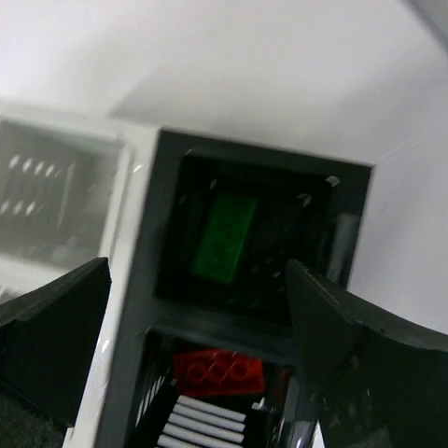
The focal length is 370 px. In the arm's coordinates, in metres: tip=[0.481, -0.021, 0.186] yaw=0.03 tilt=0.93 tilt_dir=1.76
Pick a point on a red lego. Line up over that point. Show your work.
Red lego: pixel (219, 372)
Where the gripper would land: (238, 254)
Offset right in the image ~ -0.010 m
Offset up in the image ~ -0.081 m
Image right, in the arm's axes = (cos(yaw), sin(yaw)) = (cos(0.03), sin(0.03)) = (1.000, 0.030)
Image up, in the arm's axes = (-sin(yaw), cos(yaw)) = (-0.030, 1.000)
Move = offset right * image right + offset up * image up = -0.010 * (1.000, 0.030) + (-0.081) * (-0.030, 1.000) = (-0.008, -0.081) m
New position = tip + move = (0.481, -0.021) + (-0.008, -0.081) = (0.473, -0.102) m
Distance to move = sqrt((-0.008)**2 + (-0.081)**2) = 0.081 m
Lined up to begin with (within 0.02 m)? 0.081 >= 0.02, so no
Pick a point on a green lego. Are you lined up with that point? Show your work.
Green lego: pixel (224, 237)
Where the gripper would land: (238, 254)
Offset right in the image ~ -0.011 m
Offset up in the image ~ 0.012 m
Image right, in the arm's axes = (cos(yaw), sin(yaw)) = (cos(0.03), sin(0.03)) = (1.000, 0.030)
Image up, in the arm's axes = (-sin(yaw), cos(yaw)) = (-0.030, 1.000)
Move = offset right * image right + offset up * image up = -0.011 * (1.000, 0.030) + 0.012 * (-0.030, 1.000) = (-0.011, 0.012) m
New position = tip + move = (0.481, -0.021) + (-0.011, 0.012) = (0.470, -0.009) m
Distance to move = sqrt((-0.011)**2 + 0.012**2) = 0.016 m
Lined up (within 0.02 m)? 0.016 < 0.02, so yes
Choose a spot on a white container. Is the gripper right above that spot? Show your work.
White container: pixel (44, 187)
Where the gripper would land: (238, 254)
Offset right in the image ~ -0.126 m
Offset up in the image ~ 0.046 m
Image right, in the arm's axes = (cos(yaw), sin(yaw)) = (cos(0.03), sin(0.03)) = (1.000, 0.030)
Image up, in the arm's axes = (-sin(yaw), cos(yaw)) = (-0.030, 1.000)
Move = offset right * image right + offset up * image up = -0.126 * (1.000, 0.030) + 0.046 * (-0.030, 1.000) = (-0.127, 0.042) m
New position = tip + move = (0.481, -0.021) + (-0.127, 0.042) = (0.354, 0.021) m
Distance to move = sqrt((-0.127)**2 + 0.042**2) = 0.134 m
Lined up (within 0.02 m)? 0.134 >= 0.02, so no
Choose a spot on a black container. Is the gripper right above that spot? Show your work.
Black container: pixel (269, 169)
Where the gripper would land: (238, 254)
Offset right in the image ~ 0.027 m
Offset up in the image ~ 0.047 m
Image right, in the arm's axes = (cos(yaw), sin(yaw)) = (cos(0.03), sin(0.03)) = (1.000, 0.030)
Image up, in the arm's axes = (-sin(yaw), cos(yaw)) = (-0.030, 1.000)
Move = offset right * image right + offset up * image up = 0.027 * (1.000, 0.030) + 0.047 * (-0.030, 1.000) = (0.026, 0.048) m
New position = tip + move = (0.481, -0.021) + (0.026, 0.048) = (0.507, 0.027) m
Distance to move = sqrt(0.026**2 + 0.048**2) = 0.055 m
Lined up (within 0.02 m)? 0.055 >= 0.02, so no
